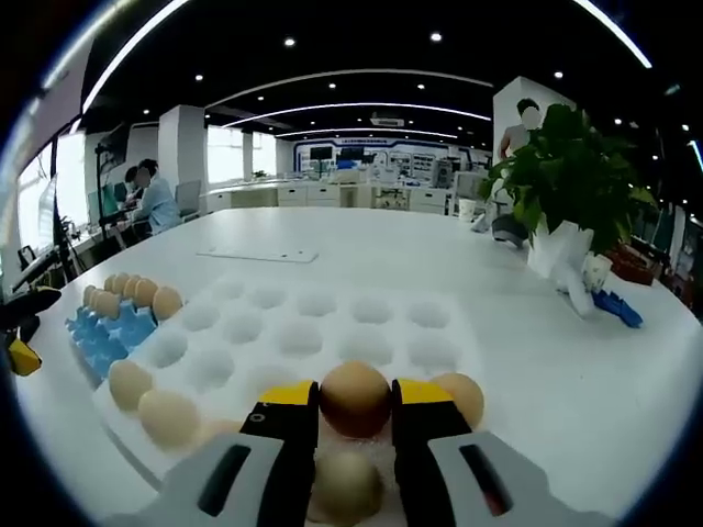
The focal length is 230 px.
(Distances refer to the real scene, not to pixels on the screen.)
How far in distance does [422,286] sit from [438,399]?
264 millimetres

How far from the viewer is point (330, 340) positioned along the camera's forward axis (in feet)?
0.59

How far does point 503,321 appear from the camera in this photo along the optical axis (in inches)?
9.67

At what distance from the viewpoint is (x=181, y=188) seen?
1890 millimetres

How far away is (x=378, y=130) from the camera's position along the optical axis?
5.46 meters

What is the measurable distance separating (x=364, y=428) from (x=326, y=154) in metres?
6.11

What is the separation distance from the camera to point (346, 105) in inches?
169.59

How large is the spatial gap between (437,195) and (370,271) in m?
2.37

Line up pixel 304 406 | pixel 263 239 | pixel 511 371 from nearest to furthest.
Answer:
pixel 304 406
pixel 511 371
pixel 263 239

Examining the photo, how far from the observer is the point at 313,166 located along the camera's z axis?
554.9 cm

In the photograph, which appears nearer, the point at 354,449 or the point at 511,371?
the point at 354,449

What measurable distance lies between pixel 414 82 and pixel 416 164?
2874 mm

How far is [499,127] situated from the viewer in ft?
8.46

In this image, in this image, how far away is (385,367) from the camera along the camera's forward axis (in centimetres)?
15.3

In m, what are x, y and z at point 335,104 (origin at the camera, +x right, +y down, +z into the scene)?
(-0.441, -3.789, 4.216)

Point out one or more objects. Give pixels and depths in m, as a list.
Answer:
- brown egg (355, 397): 0.098 m
- white tray (319, 329): 0.192 m

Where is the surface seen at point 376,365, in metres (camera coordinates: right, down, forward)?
(0.015, 0.066, 0.155)

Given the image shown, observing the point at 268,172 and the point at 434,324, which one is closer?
the point at 434,324
